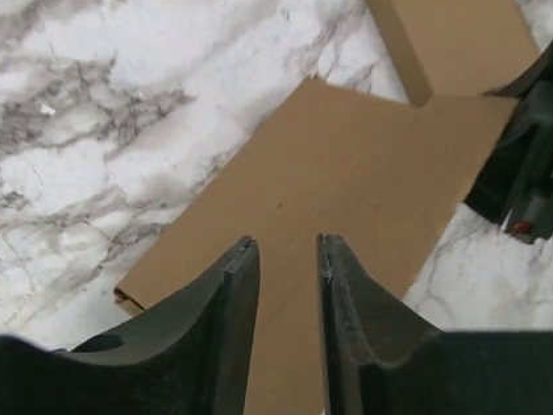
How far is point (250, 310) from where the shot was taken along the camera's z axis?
12.1 cm

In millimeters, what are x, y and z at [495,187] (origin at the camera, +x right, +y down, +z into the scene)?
(121, -11, 278)

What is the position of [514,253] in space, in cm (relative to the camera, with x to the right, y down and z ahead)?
(20.2, 3.9, 42.7)

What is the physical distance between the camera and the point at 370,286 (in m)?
0.101

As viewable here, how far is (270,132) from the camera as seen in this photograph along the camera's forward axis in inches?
12.06

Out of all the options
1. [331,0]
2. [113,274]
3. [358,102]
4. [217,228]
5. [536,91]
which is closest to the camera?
[536,91]

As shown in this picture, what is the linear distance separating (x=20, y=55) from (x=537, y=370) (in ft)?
1.160

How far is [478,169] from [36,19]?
282mm

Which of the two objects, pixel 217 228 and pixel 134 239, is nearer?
pixel 217 228

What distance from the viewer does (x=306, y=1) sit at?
0.399 meters

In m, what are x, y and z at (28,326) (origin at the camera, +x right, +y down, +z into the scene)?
(-0.138, 0.066, 0.300)

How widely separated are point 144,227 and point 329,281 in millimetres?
243

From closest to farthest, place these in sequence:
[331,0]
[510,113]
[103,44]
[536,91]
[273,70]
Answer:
[536,91] → [510,113] → [103,44] → [273,70] → [331,0]

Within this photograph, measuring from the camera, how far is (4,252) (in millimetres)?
302

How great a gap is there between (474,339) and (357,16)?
1.371 ft

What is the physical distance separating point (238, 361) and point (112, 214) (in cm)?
24.2

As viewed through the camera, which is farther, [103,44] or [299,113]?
[103,44]

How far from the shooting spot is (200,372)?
2.77 inches

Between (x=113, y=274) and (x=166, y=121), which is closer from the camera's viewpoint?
(x=113, y=274)

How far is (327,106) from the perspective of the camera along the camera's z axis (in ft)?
0.987

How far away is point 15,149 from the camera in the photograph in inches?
12.29

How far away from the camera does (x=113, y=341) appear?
0.249 ft

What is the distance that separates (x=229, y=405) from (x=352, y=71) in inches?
13.66
